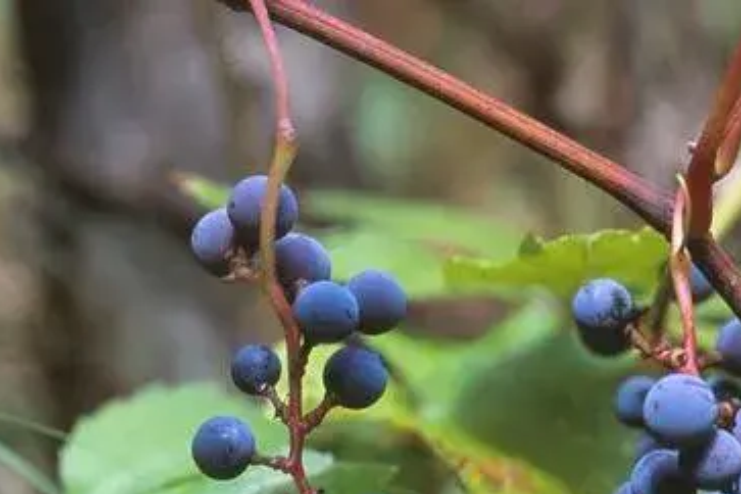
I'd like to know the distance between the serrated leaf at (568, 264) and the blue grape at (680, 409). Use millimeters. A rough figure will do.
106

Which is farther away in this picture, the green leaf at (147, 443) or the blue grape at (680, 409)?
green leaf

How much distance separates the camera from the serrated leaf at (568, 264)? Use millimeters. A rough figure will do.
392

